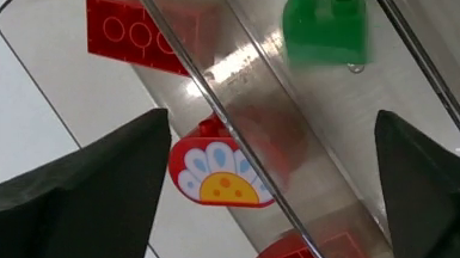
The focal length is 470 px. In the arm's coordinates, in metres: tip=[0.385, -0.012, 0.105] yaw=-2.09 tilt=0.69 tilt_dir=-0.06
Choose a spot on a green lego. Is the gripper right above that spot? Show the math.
Green lego: at (324, 24)
Where the gripper would land: (330, 67)
Offset right in the picture ≈ -0.001 m
Offset up in the picture ≈ 0.020 m
Picture right, in the arm's axes = (cos(yaw), sin(yaw)) = (cos(-2.09), sin(-2.09)) = (-0.496, -0.868)
Picture up, in the arm's axes = (-sin(yaw), cos(yaw)) = (0.868, -0.496)
Move = offset right · picture right + offset up · picture up = -0.001 · (-0.496, -0.868) + 0.020 · (0.868, -0.496) = (0.018, -0.009) m
Target = tip + move = (0.385, -0.012) + (0.018, -0.009) = (0.403, -0.021) m
Length of the move = √(0.018² + (-0.009)²) = 0.02012 m
Lined up (within 0.02 m)? 0.02012 ≥ 0.02, so no
